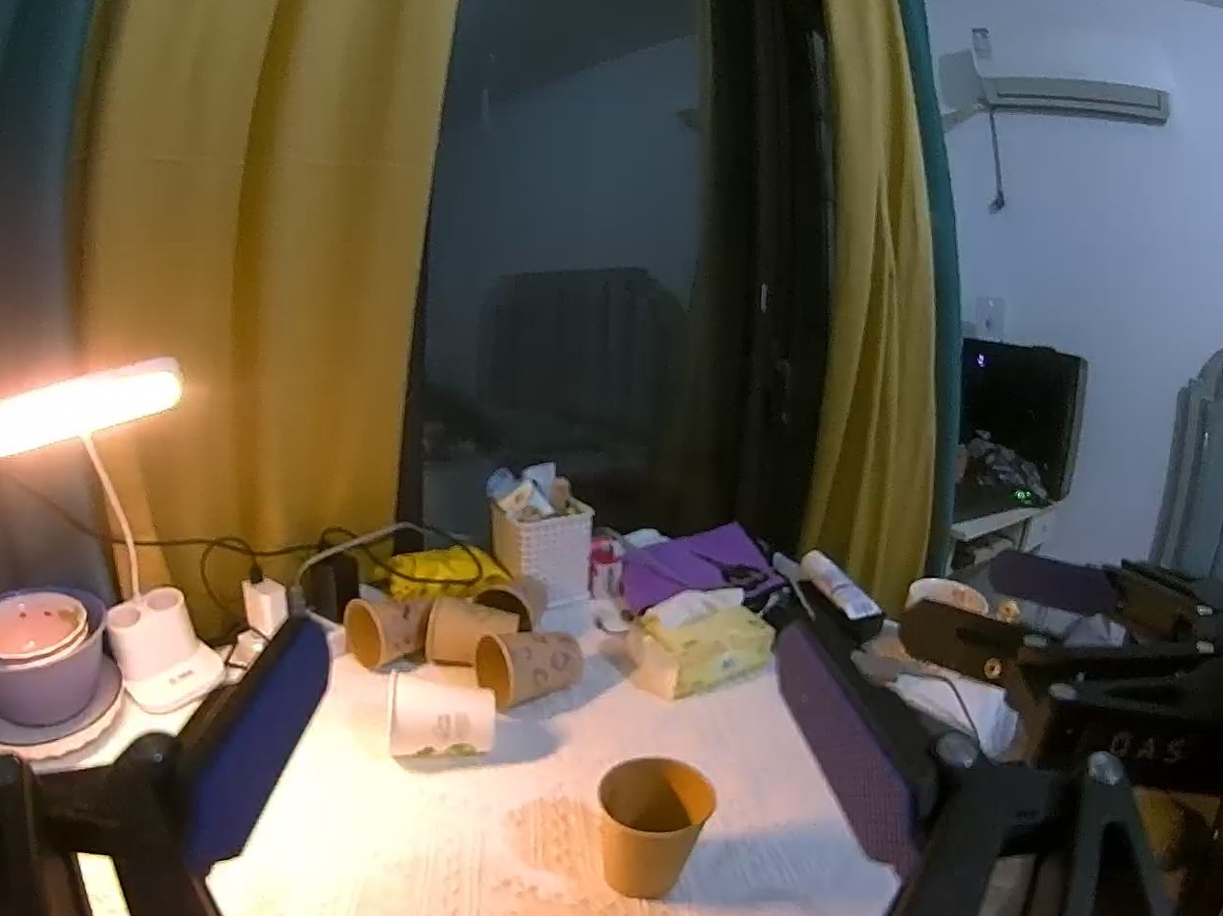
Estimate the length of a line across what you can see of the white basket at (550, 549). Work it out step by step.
Physical size ≈ 11.0 cm
Edge pixels: (497, 559), (589, 550)
Apparent size = √((589 − 497)² + (559 − 550)²) = 92 px
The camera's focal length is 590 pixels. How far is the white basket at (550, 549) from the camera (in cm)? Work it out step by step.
Distance from the camera = focal length × physical size / apparent size = 590 × 11.0 / 92 = 70.5 cm
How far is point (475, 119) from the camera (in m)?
0.801
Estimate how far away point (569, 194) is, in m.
0.959
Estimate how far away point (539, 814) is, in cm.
37.7
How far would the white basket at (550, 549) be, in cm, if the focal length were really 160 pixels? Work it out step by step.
Distance from the camera = focal length × physical size / apparent size = 160 × 11.0 / 92 = 19.1 cm
